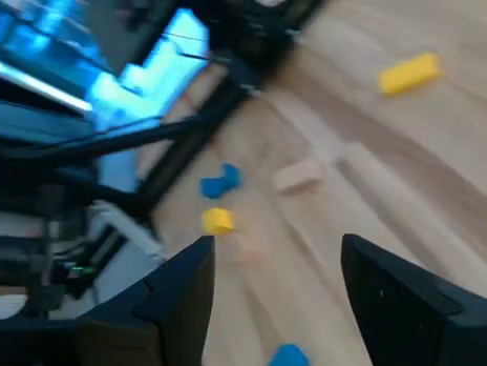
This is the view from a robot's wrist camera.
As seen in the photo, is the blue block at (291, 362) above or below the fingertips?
below
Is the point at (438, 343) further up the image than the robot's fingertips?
no
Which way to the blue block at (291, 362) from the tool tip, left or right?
right
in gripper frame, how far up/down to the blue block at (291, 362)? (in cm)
25.0 centimeters down
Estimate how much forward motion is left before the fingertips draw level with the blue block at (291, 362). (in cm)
18.6 centimeters
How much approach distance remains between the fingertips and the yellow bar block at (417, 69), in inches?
12.3 inches
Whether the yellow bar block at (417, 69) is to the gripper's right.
yes
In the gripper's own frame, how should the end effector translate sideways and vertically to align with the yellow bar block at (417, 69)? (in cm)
17.9 centimeters to the right; 4.8 centimeters up
